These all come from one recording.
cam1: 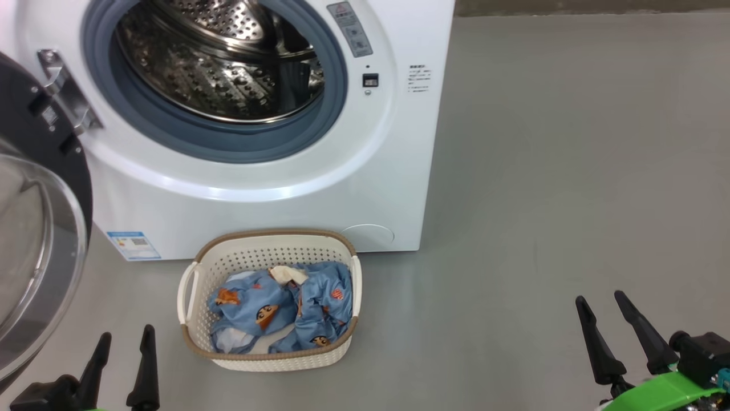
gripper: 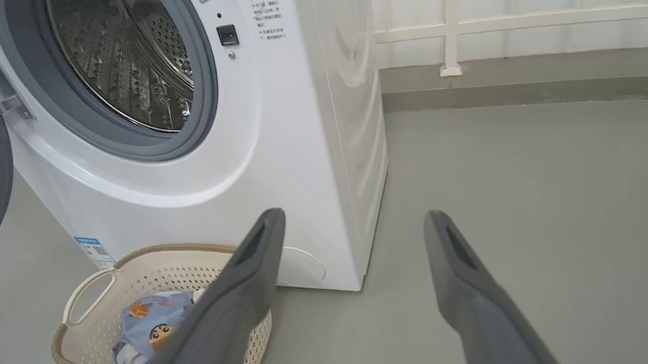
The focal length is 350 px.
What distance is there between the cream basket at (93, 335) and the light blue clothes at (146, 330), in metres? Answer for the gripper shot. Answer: ~0.090 m
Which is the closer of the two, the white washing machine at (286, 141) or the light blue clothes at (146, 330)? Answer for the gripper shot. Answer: the white washing machine
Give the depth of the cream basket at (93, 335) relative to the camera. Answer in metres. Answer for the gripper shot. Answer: ~0.579 m
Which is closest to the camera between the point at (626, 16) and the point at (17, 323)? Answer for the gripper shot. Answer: the point at (17, 323)
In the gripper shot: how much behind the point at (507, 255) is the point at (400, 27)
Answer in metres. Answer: ~0.495 m
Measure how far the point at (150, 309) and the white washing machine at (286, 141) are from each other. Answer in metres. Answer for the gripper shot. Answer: ~0.381 m
